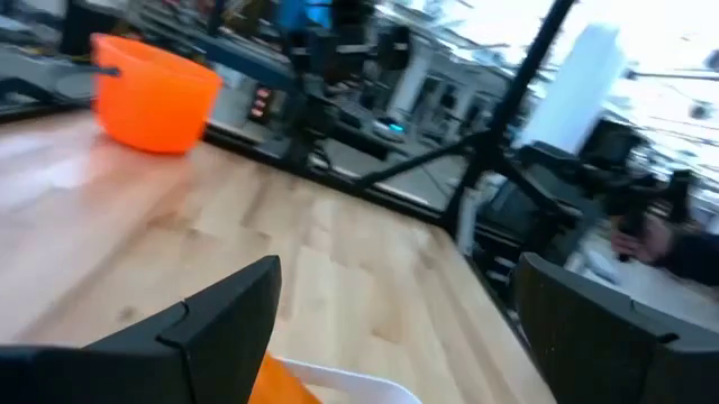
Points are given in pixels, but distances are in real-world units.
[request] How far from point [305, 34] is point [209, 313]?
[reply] I get 53.3 centimetres.
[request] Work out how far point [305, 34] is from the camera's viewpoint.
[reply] Point [305, 34] sits about 52.6 centimetres away.
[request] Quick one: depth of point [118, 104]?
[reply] Roughly 51.5 centimetres.
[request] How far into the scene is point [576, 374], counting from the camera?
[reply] Looks like 7.8 centimetres.
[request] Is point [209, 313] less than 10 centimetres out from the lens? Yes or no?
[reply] Yes.
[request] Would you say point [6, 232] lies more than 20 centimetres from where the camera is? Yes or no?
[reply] Yes.
